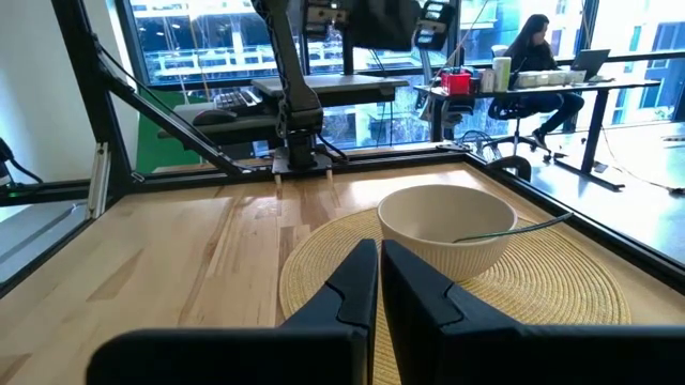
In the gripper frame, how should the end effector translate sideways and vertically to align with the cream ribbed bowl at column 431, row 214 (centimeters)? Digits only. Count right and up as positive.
[9.2, -11.9]
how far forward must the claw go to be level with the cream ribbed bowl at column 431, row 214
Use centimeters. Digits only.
29.7
